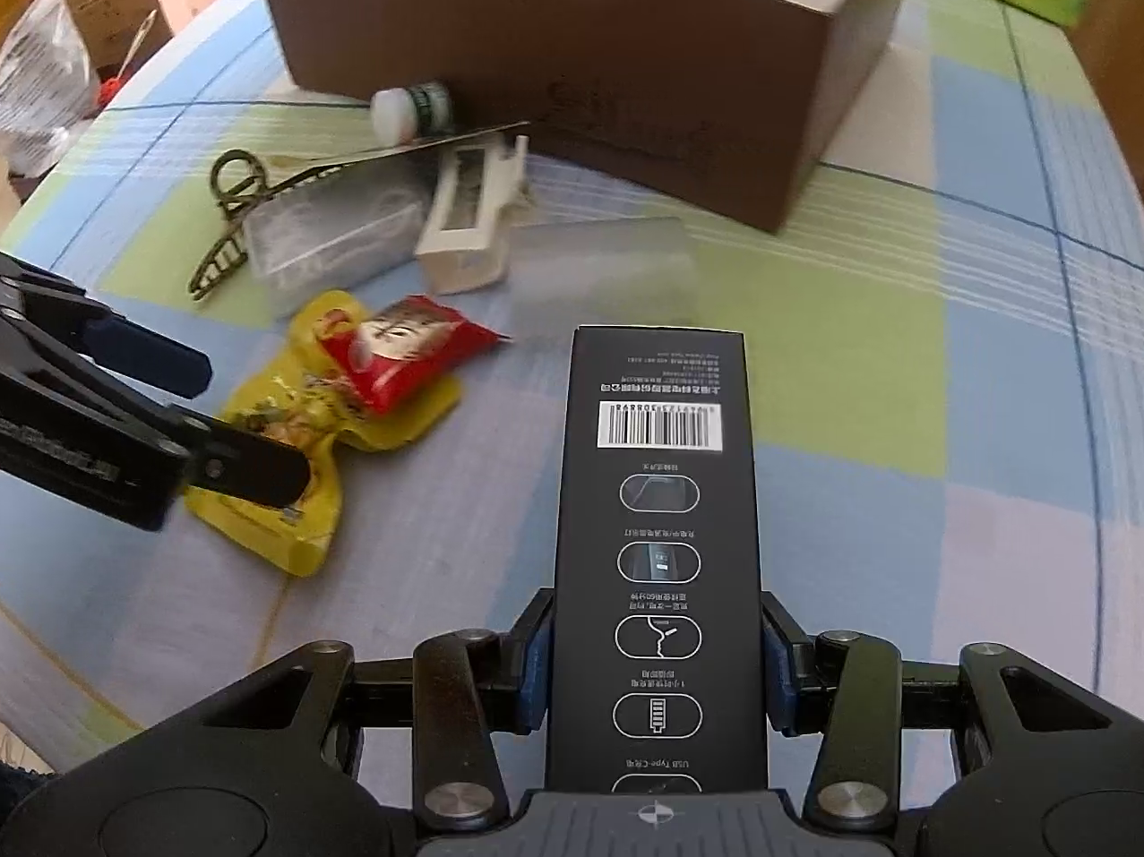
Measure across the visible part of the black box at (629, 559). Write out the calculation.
Actual size: about 3.7 cm
Endpoints: (556, 559), (758, 561)
Size in the image = sqrt((758 - 556)^2 + (561 - 559)^2) = 202 px
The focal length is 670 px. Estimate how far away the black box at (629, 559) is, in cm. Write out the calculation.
Distance from the camera = focal length * actual size / size in the image = 670 * 3.7 / 202 = 12.3 cm
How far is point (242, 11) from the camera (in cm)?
42.3
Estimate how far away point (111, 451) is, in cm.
11.5
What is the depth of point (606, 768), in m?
0.103
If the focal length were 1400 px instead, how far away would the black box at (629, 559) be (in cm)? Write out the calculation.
Distance from the camera = focal length * actual size / size in the image = 1400 * 3.7 / 202 = 25.6 cm
